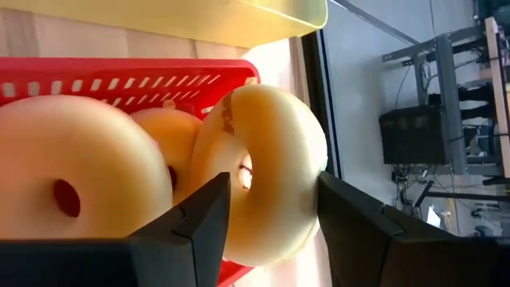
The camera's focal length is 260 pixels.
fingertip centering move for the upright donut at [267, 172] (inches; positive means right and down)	-0.2, -0.4
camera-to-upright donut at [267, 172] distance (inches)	4.0
